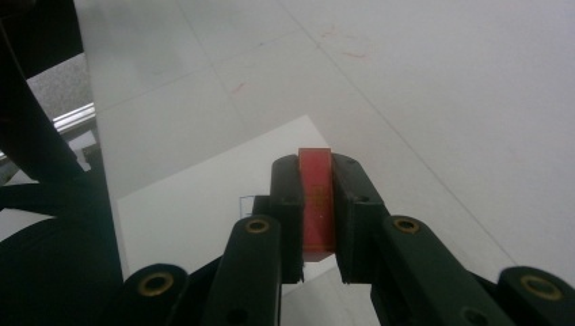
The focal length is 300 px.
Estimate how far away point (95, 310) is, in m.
0.178
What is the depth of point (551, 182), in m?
0.178
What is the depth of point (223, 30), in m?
0.287
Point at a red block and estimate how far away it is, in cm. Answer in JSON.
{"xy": [313, 158], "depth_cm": 10.5}
